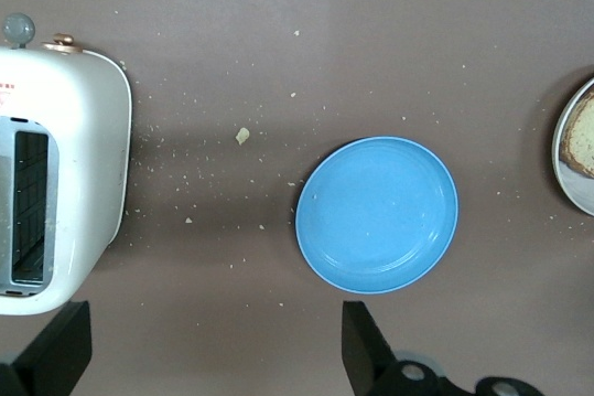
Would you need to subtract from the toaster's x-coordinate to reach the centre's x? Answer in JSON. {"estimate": "no"}
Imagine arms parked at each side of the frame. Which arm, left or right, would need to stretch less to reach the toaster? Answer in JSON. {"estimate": "left"}
